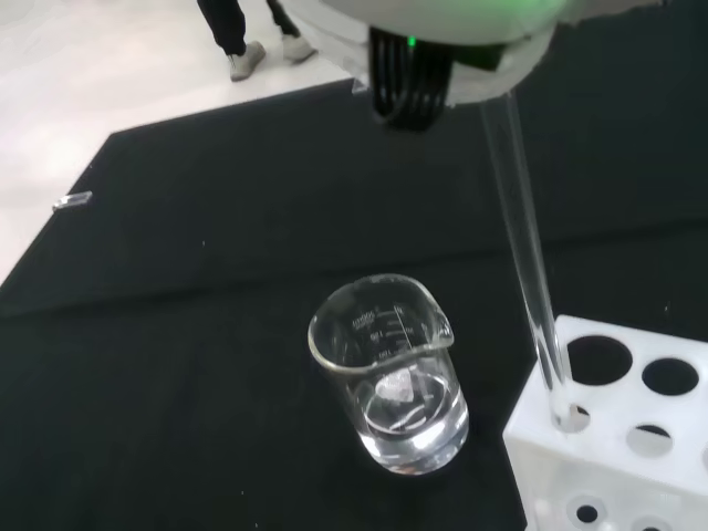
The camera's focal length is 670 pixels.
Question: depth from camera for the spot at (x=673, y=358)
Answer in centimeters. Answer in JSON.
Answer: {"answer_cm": 28.9}

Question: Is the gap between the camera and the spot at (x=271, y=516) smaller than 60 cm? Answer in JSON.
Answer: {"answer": true}

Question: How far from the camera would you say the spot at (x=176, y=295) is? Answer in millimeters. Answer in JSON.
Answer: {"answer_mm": 579}

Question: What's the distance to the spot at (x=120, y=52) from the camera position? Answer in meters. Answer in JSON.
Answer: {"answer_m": 3.697}

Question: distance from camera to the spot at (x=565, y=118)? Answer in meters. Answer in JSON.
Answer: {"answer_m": 0.600}

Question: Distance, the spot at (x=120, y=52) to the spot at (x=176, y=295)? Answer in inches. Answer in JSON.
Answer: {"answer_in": 138.8}

